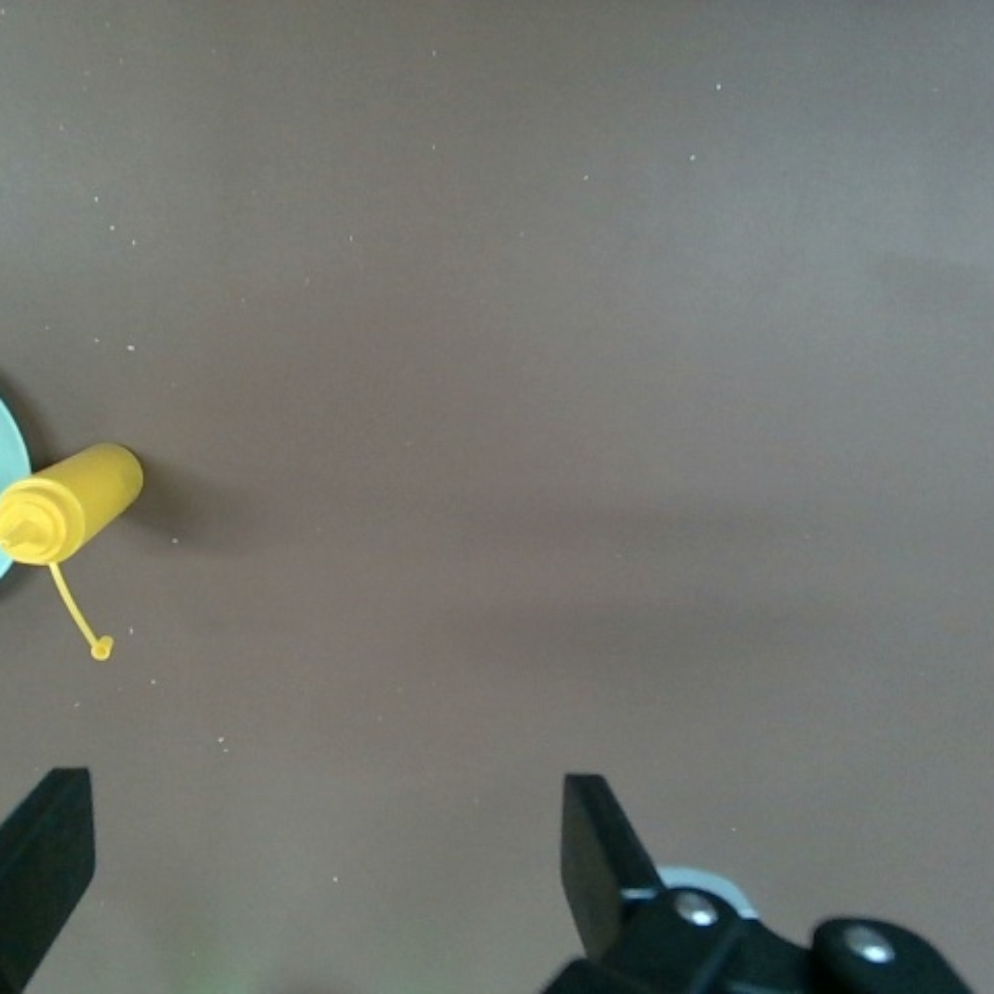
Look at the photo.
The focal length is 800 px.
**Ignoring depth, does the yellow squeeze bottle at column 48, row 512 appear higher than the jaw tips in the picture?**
Yes

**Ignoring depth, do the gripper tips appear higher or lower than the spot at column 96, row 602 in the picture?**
Lower

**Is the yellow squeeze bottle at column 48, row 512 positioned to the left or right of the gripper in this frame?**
Left

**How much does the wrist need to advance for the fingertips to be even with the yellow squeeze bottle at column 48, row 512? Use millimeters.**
252 mm

